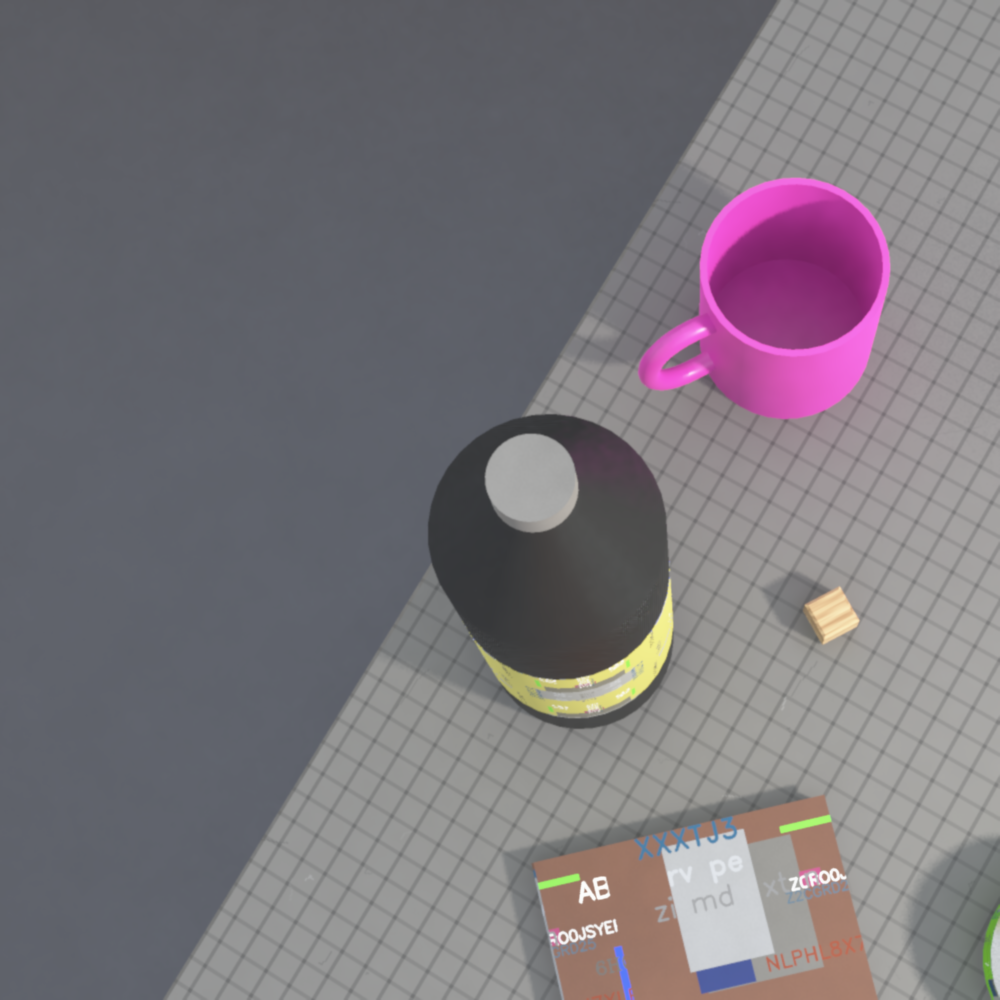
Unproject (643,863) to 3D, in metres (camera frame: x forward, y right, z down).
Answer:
(0.957, 0.065, 0.165)

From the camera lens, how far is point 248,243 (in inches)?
77.50

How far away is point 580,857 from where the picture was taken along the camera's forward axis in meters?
0.960

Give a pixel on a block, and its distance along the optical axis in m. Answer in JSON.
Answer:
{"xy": [830, 615], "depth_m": 0.968}

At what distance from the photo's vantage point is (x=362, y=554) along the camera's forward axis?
6.198ft

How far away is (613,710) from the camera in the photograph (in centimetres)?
94.7

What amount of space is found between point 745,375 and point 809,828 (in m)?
0.208

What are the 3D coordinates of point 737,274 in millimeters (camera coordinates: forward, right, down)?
(1025, 116, -110)

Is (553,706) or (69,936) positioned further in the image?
(69,936)

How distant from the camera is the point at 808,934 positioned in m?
0.943

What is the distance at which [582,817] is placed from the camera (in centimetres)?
97.6

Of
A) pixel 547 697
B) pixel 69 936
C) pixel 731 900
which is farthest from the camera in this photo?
pixel 69 936

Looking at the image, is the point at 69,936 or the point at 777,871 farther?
the point at 69,936

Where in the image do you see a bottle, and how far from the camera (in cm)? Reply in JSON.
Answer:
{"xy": [558, 566], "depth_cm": 72.6}

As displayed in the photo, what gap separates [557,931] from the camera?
0.953 m

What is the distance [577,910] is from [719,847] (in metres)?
0.071

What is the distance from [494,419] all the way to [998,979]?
1059 mm

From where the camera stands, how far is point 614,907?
953 mm

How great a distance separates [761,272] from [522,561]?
13.74 inches
